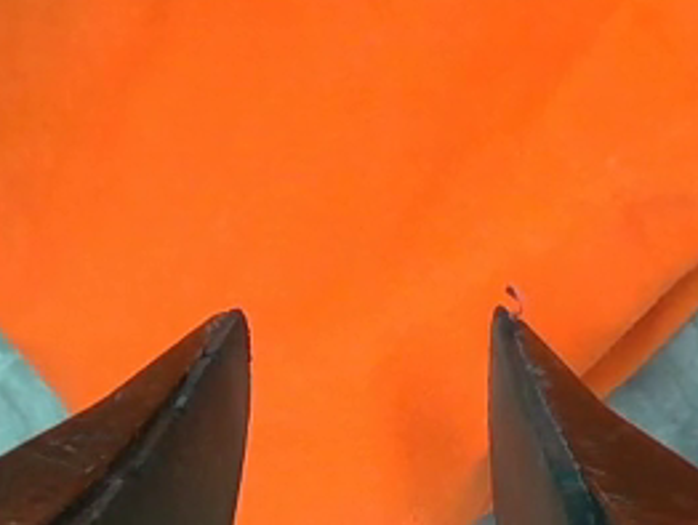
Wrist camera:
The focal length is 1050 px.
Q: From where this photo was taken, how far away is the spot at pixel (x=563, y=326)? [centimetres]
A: 19 centimetres.
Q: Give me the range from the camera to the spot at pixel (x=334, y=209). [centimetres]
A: 22 centimetres.
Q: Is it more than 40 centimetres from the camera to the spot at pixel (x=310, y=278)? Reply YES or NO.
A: NO.
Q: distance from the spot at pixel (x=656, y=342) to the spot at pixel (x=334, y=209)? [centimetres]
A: 7 centimetres.
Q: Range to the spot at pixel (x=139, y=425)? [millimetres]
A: 104 millimetres.
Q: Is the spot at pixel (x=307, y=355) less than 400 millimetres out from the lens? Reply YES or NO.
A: YES.
